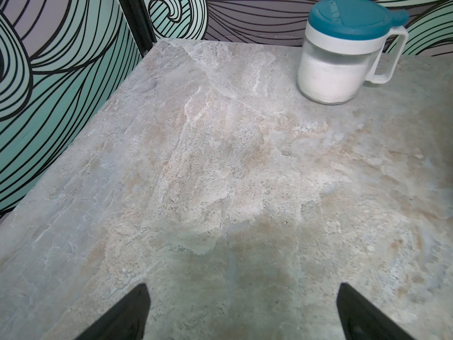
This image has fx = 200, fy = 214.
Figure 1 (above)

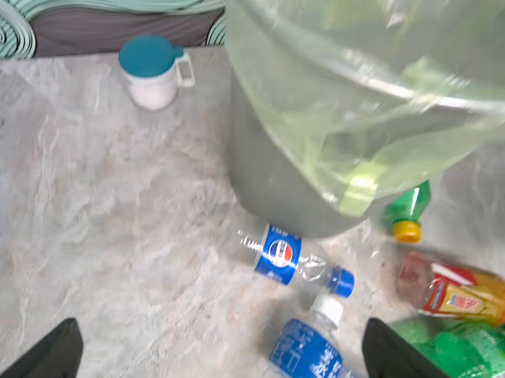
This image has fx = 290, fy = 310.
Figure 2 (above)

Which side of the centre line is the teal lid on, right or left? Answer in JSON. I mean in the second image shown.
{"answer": "left"}
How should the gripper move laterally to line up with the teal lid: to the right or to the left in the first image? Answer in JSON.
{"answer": "right"}
